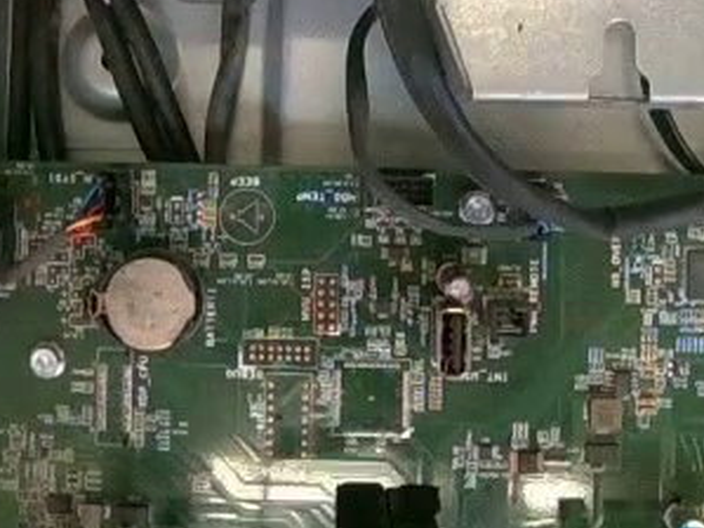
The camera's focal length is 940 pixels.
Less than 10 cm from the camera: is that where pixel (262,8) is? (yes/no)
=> no
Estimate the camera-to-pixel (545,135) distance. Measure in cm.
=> 21.7 cm
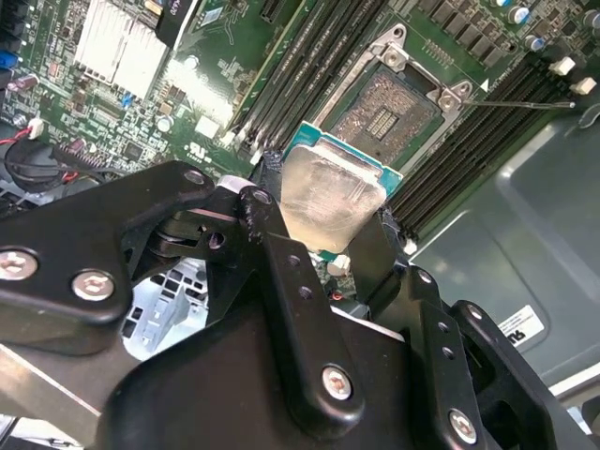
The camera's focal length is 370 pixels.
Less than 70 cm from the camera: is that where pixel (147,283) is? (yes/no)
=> yes
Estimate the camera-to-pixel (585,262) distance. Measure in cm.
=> 18.5 cm
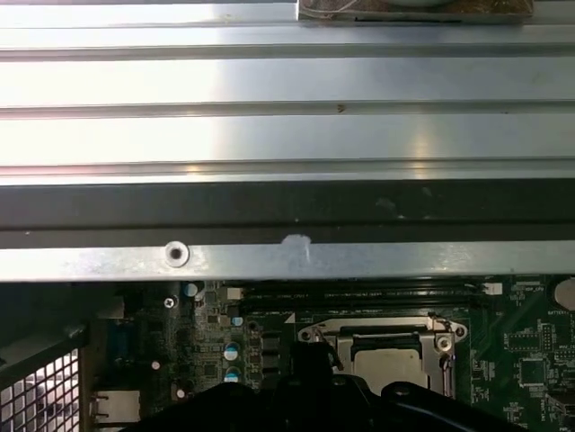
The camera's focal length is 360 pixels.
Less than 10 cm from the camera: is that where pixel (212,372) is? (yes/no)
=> no
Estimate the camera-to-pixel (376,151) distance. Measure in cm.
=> 24.8 cm
